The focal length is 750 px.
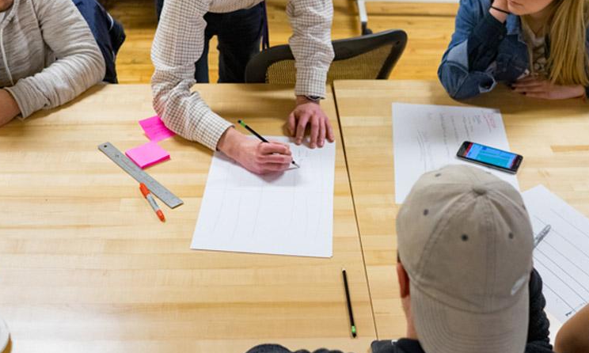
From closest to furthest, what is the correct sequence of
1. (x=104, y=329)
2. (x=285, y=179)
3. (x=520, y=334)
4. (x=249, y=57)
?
1. (x=520, y=334)
2. (x=104, y=329)
3. (x=285, y=179)
4. (x=249, y=57)

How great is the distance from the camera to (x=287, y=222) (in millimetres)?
1495

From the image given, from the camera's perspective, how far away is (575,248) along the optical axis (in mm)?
1461

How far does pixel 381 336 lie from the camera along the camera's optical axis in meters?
1.27

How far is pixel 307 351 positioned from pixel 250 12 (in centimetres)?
132

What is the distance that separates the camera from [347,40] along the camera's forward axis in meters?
1.95

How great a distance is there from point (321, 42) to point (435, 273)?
1077 millimetres

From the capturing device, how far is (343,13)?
4.07 metres

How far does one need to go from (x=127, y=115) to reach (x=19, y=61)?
338mm

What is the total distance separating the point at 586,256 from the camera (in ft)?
4.74

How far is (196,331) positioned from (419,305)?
47 centimetres

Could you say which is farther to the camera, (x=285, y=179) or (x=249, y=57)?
(x=249, y=57)

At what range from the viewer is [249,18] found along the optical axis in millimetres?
2237

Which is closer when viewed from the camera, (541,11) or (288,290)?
(288,290)

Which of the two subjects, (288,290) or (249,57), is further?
(249,57)

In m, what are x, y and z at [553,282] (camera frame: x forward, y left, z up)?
(1.39, -0.48, -0.20)

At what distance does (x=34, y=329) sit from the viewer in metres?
1.27

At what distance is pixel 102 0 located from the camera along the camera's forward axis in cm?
408

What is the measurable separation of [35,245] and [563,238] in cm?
102

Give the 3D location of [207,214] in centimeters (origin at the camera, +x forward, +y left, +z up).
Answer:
(151, 17, -8)

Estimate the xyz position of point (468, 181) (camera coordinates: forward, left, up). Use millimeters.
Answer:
(913, -212, -6)

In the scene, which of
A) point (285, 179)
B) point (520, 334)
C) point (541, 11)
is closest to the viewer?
point (520, 334)

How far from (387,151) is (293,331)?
589 mm
